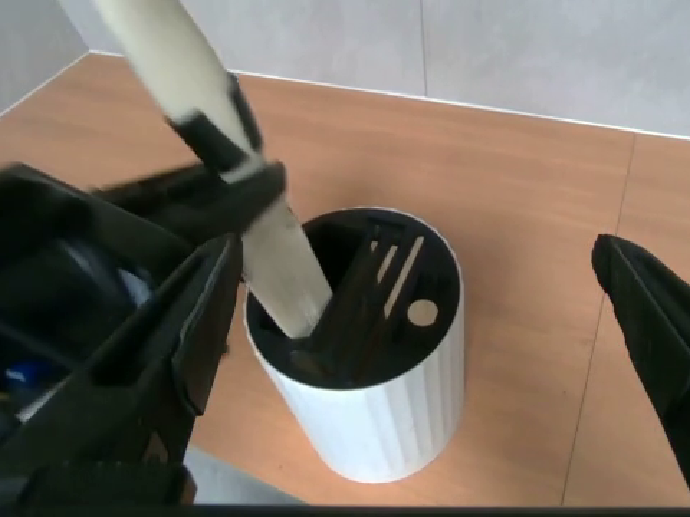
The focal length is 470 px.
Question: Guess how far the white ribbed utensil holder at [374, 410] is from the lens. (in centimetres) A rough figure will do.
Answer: 32 centimetres from the camera.

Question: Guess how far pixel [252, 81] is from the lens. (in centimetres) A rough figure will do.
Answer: 86 centimetres from the camera.

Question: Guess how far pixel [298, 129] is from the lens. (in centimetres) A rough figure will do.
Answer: 76 centimetres from the camera.

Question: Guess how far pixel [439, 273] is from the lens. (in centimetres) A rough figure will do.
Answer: 35 centimetres from the camera.

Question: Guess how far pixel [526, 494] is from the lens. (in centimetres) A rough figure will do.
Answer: 38 centimetres from the camera.

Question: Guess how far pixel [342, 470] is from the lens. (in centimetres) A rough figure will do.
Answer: 41 centimetres from the camera.

